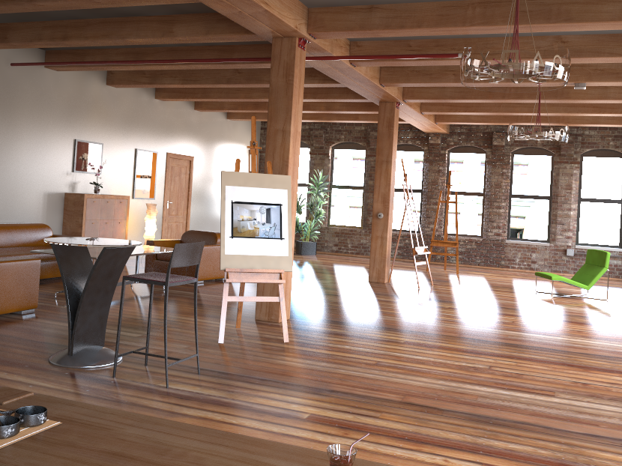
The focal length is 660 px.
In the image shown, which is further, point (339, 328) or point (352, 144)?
point (352, 144)

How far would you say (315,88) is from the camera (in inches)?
459

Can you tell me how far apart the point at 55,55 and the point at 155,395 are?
737 centimetres

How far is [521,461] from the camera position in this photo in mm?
3653

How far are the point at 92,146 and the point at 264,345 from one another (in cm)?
664

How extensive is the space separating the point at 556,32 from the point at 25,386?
6360mm

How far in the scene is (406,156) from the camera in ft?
53.1

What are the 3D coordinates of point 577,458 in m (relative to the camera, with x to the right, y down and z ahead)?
(1.48, 1.24, 3.76)

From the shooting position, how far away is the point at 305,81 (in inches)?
399

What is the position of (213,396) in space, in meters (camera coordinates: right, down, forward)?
(-0.65, 1.08, 4.48)

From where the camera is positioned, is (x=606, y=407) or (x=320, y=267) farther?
(x=320, y=267)

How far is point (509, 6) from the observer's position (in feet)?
20.4

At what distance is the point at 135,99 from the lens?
12302 mm

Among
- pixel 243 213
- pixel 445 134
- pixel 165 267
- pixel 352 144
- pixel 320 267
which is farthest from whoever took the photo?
pixel 352 144

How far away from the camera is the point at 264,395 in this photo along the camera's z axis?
456 centimetres

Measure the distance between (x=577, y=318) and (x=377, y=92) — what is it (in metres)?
4.40

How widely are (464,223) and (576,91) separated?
5.95m

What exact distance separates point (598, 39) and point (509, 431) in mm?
5050

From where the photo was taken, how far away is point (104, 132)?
11.6 meters

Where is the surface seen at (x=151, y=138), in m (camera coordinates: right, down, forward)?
(-3.12, -1.83, 12.87)

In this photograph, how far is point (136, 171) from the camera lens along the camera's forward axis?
12482 mm

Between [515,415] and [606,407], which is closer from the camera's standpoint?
[515,415]

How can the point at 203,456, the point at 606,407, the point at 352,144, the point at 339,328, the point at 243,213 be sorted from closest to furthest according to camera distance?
the point at 203,456, the point at 606,407, the point at 243,213, the point at 339,328, the point at 352,144
